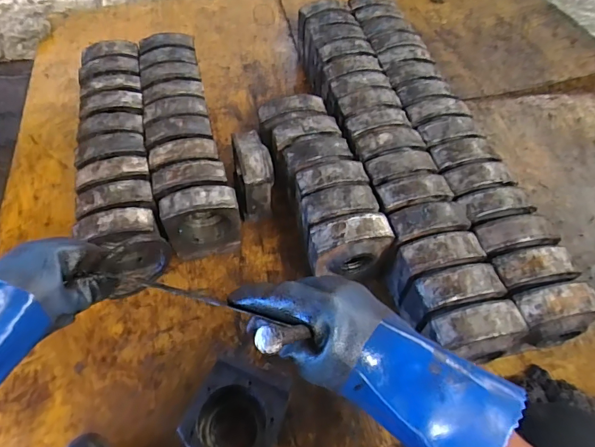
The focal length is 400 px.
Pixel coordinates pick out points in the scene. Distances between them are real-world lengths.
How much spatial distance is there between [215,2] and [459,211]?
1351 mm

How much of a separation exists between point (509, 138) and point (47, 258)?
1.375m

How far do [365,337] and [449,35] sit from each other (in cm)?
165.9

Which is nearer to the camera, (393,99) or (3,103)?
(393,99)

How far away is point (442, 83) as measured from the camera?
1135 millimetres

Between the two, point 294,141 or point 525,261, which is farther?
point 294,141

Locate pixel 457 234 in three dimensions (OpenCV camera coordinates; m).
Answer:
(0.325, 0.022, 0.837)

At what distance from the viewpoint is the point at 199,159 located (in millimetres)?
917

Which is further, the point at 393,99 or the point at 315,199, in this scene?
the point at 393,99

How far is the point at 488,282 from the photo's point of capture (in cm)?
78.2

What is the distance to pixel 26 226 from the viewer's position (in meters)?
1.008

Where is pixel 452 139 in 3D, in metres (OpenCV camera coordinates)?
(0.385, -0.208, 1.015)

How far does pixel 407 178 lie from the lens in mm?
904

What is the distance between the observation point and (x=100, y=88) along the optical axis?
40.64 inches

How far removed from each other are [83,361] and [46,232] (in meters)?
0.370

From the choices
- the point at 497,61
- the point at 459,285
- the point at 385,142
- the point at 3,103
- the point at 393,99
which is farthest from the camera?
the point at 497,61

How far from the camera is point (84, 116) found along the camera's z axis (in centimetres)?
100.1

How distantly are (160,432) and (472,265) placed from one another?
68.4 cm

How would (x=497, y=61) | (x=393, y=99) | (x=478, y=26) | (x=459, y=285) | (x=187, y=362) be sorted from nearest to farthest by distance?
(x=459, y=285), (x=187, y=362), (x=393, y=99), (x=497, y=61), (x=478, y=26)

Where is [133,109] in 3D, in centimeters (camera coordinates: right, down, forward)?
(-42.7, -29.6, 102.8)

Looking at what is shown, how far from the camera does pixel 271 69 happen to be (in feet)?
4.616

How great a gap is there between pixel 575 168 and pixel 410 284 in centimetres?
88.7

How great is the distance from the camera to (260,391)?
0.765 meters
